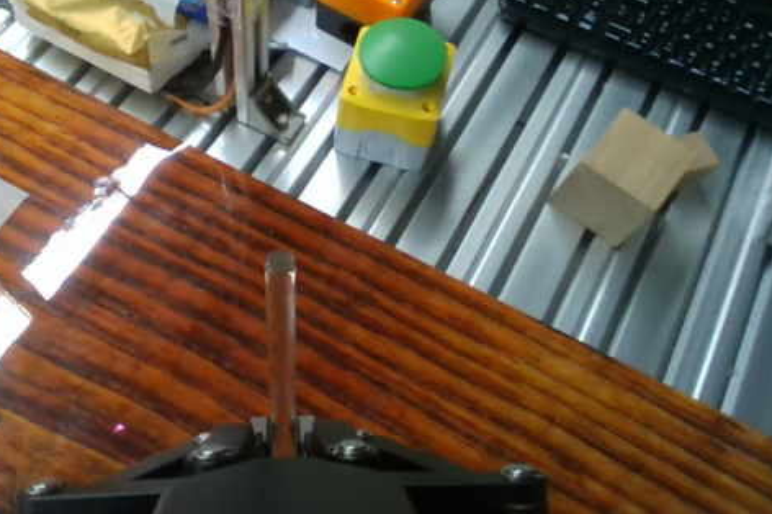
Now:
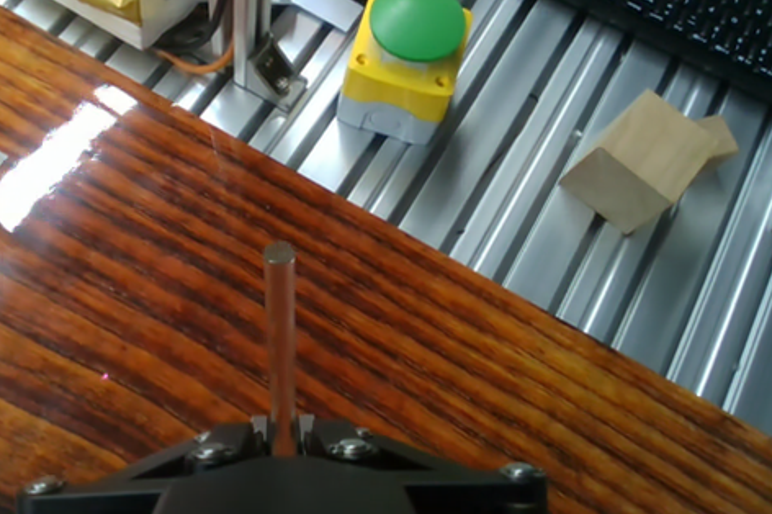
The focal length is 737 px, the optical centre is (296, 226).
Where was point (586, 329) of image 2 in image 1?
[580, 338]
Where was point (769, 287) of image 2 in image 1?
[759, 294]
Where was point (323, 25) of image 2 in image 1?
[319, 66]
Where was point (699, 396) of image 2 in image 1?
[695, 399]
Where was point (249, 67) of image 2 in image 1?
[250, 105]
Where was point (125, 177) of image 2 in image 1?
[136, 209]
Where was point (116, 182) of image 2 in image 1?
[128, 214]
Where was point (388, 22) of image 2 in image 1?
[376, 55]
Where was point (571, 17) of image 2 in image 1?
[553, 50]
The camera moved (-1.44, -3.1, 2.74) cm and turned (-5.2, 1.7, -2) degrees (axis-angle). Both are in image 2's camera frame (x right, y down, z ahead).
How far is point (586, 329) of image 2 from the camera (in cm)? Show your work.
In image 1: (580, 338)
Lens distortion: small
Without the rotation = (580, 338) rotated by (5.2, -1.7, 2) degrees = (550, 279)
Disparity in y = 279 - 329 = -50 px
Pixels from centre = 279 - 226 = 53 px
Depth = (focal length * move down - pixels from centre * move ahead) / disparity = (737 * (-3.1) - 53 * 2.74) / (-50) = (-2284.7 - 145.22) / (-50) = -2429.92 / (-50) = 48.6 cm
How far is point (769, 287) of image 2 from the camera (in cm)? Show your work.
In image 1: (759, 294)
Lens distortion: small
Without the rotation = (759, 294) rotated by (5.2, -1.7, 2) degrees = (725, 242)
Disparity in y = 242 - 287 = -45 px
Pixels from centre = 242 - 226 = 16 px
Depth = (focal length * move down - pixels from centre * move ahead) / disparity = (737 * (-3.1) - 16 * 2.74) / (-45) = (-2284.7 - 43.84) / (-45) = -2328.54 / (-45) = 51.7 cm
